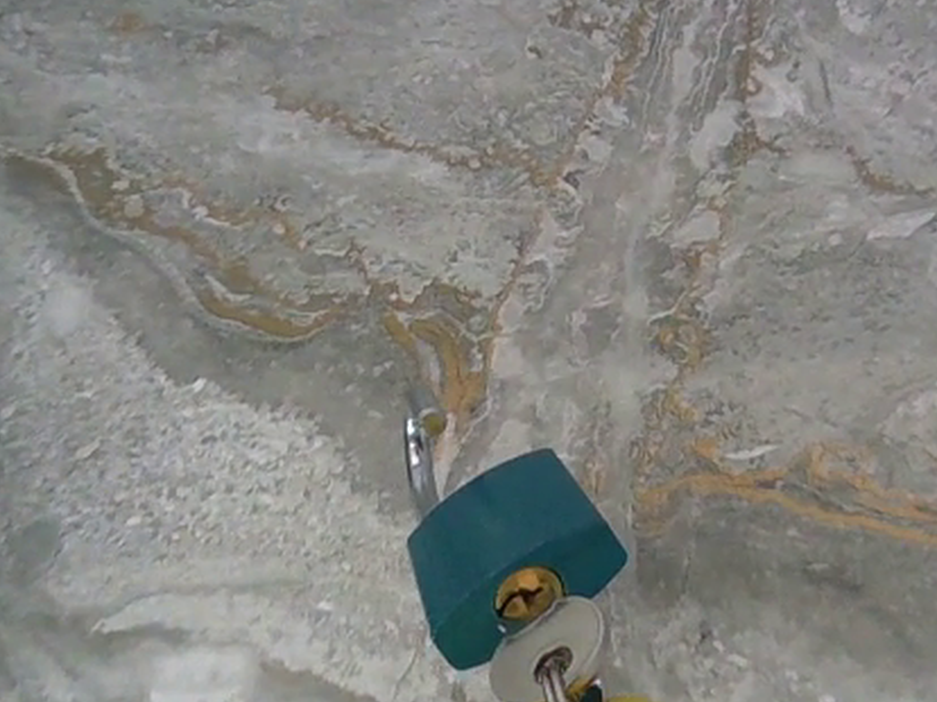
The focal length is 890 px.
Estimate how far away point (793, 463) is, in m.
0.180
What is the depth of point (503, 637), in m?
0.099
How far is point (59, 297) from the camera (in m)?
0.207
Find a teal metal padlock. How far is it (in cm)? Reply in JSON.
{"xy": [517, 540], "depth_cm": 9.8}
